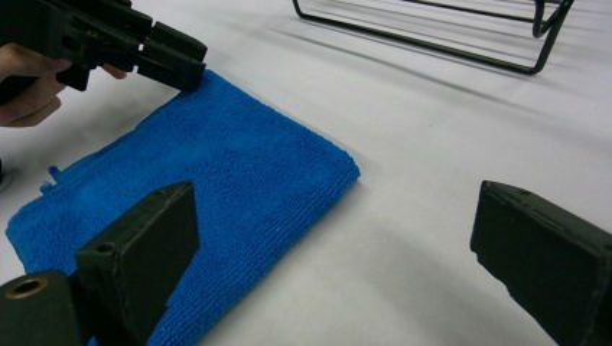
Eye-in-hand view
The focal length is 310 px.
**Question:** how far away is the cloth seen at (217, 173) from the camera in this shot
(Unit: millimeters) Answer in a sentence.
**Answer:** The cloth seen at (217, 173) appears at a camera distance of 183 mm.

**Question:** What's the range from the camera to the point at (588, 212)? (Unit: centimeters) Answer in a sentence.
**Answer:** The camera is separated from the point at (588, 212) by 13.0 cm.

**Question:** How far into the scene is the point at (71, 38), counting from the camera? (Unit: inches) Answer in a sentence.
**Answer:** The distance between the lens and the point at (71, 38) is 7.5 in.

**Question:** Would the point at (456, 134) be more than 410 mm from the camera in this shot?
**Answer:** no

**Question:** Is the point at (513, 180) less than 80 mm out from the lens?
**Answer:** no

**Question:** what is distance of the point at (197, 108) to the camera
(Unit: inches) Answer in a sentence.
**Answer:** Along the camera's viewing axis, the point at (197, 108) is 8.8 in out.

